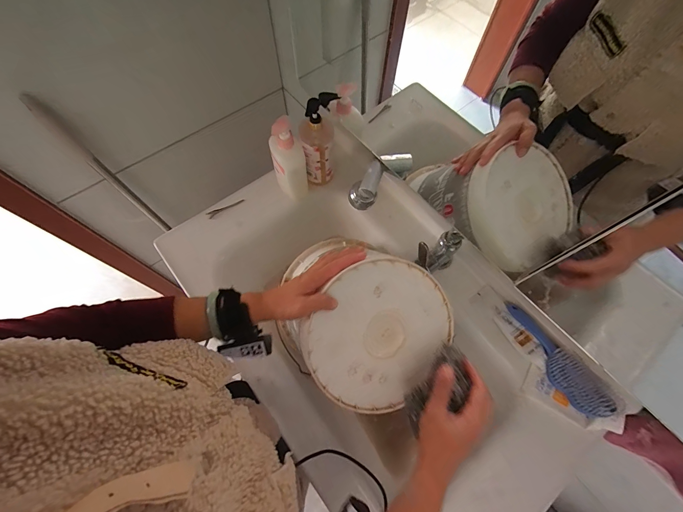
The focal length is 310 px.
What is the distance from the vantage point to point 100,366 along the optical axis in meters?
0.264

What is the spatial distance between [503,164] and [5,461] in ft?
2.067

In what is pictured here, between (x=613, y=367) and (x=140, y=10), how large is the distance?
1.250 meters

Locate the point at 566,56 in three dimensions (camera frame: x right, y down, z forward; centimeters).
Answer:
(40.8, -36.2, 55.7)

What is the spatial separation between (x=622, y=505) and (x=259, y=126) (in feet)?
6.452

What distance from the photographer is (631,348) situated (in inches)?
22.80

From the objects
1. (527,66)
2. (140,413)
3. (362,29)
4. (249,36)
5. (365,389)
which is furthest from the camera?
(249,36)

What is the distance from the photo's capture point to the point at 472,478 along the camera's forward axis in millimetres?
505

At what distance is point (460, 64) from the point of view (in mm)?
1931

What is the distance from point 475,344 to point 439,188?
308 millimetres

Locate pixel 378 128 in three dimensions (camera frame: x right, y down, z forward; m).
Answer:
(0.094, -0.329, 0.788)

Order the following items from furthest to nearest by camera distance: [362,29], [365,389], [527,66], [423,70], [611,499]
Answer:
[423,70] > [611,499] > [362,29] > [527,66] > [365,389]

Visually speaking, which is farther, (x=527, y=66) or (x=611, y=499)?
(x=611, y=499)

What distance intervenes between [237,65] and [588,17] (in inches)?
37.82

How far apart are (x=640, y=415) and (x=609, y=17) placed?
2.164ft

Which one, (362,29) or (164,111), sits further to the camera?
(164,111)

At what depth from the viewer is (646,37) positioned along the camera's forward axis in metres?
0.457

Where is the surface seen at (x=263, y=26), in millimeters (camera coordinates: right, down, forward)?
(-239, -705, 942)

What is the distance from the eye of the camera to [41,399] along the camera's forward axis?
0.196 meters

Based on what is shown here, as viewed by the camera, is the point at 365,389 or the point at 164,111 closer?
the point at 365,389

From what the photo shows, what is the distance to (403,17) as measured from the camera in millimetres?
947

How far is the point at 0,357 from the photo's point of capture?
0.204m

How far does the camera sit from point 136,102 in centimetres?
97.8
